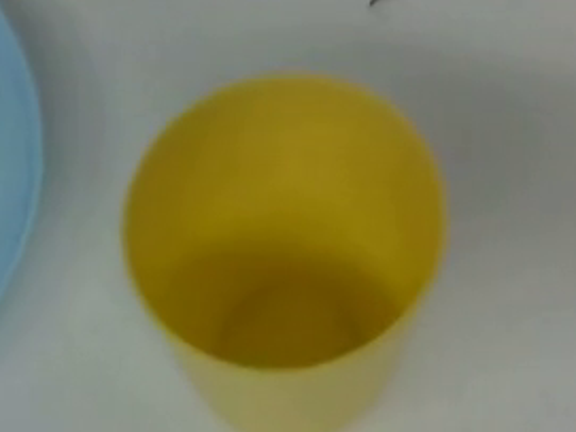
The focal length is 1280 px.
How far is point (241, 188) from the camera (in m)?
0.356
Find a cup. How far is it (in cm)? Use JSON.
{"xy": [283, 247], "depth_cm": 38.5}
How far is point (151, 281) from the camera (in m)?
0.337
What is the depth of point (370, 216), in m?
0.361
